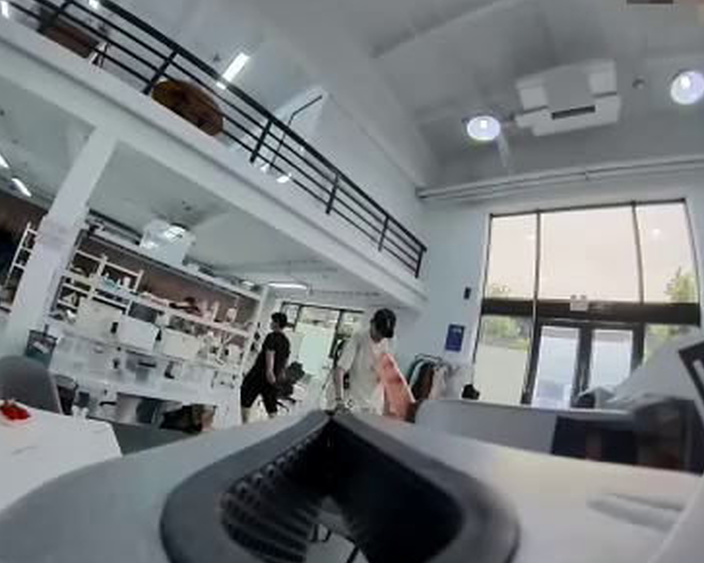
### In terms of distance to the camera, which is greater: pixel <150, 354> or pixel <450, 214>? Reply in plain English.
Pixel <450, 214> is more distant.

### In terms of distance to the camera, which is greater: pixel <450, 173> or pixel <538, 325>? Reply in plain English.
Pixel <450, 173> is more distant.

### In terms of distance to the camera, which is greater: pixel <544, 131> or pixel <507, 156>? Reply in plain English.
Pixel <507, 156> is more distant.

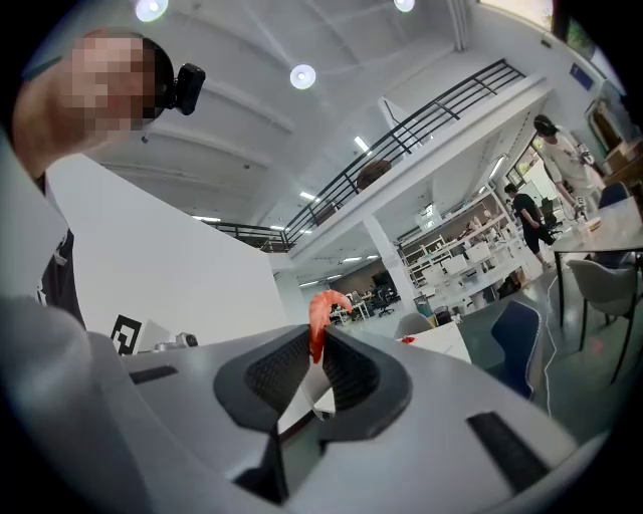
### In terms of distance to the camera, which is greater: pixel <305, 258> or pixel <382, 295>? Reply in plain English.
Pixel <382, 295> is more distant.

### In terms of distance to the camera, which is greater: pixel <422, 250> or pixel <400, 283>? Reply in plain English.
Pixel <422, 250> is more distant.

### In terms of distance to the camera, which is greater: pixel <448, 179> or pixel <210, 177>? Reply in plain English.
Pixel <210, 177> is more distant.

